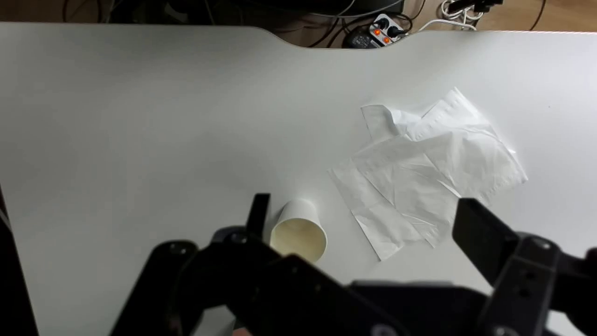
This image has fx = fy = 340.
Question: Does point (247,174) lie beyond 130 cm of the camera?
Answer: Nope

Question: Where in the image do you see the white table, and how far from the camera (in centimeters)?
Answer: (163,116), 57.4 cm

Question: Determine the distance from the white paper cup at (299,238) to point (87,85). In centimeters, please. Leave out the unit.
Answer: 43.4

